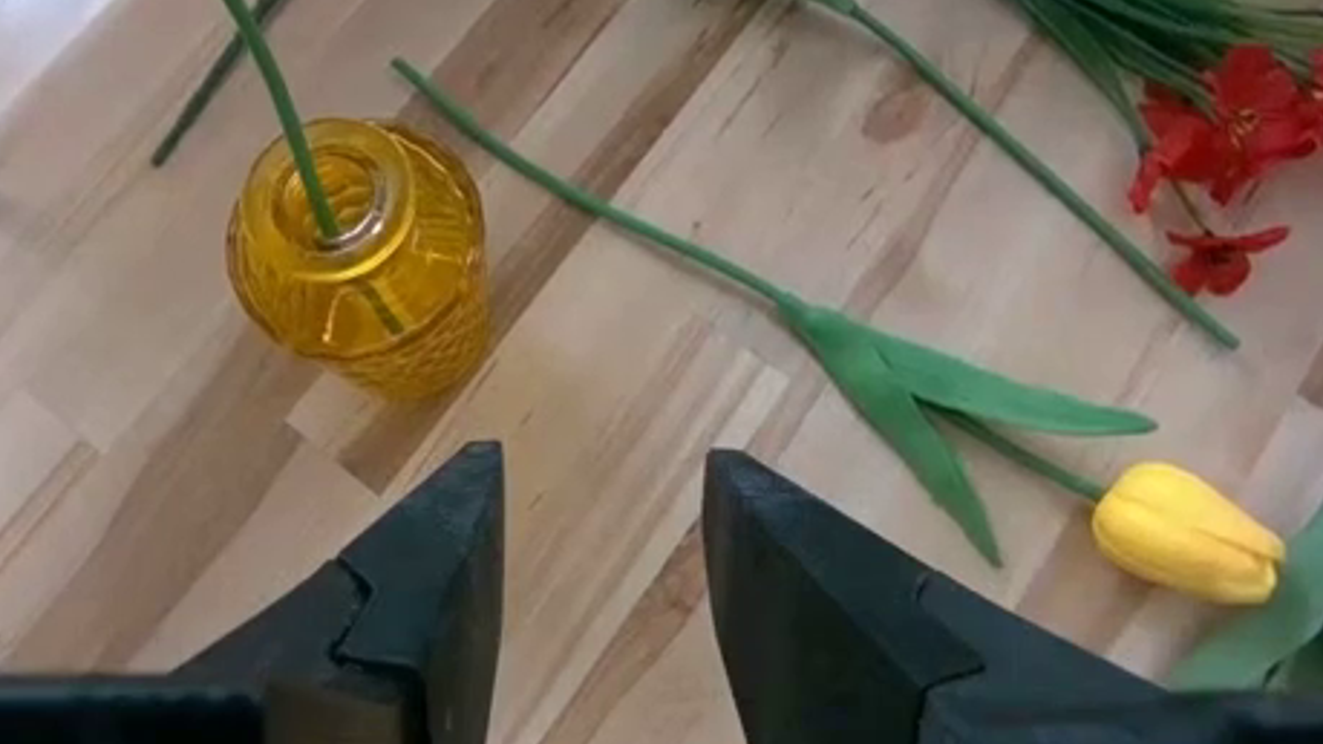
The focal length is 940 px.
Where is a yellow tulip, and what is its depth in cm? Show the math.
Location: (1186, 532)
Edge pixels: (1164, 587), (1213, 489)
Apparent span = sqrt((1213 - 1164)^2 + (587 - 489)^2) = 110 px
True span ≈ 3.1 cm
Distance = focal length * true span / apparent span = 940 * 3.1 / 110 = 26.5 cm
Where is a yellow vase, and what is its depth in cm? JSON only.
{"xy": [358, 263], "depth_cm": 23.8}
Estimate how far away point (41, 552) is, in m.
0.316
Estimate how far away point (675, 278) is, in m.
0.328
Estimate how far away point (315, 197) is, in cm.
23.8
